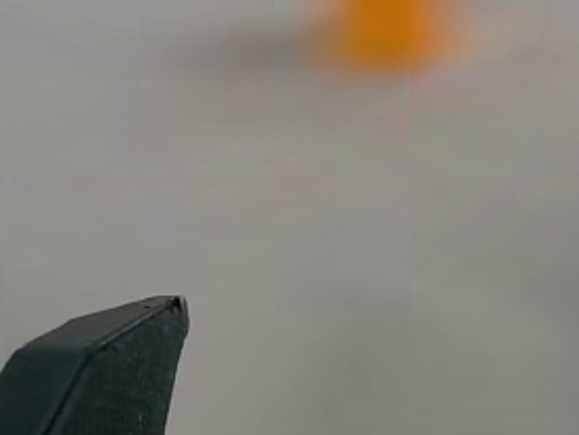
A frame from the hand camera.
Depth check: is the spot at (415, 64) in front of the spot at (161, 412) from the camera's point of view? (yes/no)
no

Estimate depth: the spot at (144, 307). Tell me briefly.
About 97 mm.

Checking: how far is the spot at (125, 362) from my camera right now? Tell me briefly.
It's 84 mm away.

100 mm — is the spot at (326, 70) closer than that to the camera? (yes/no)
no

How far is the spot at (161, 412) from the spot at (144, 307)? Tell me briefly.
Estimated: 12 mm.

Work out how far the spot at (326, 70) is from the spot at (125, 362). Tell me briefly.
My estimate is 172 mm.

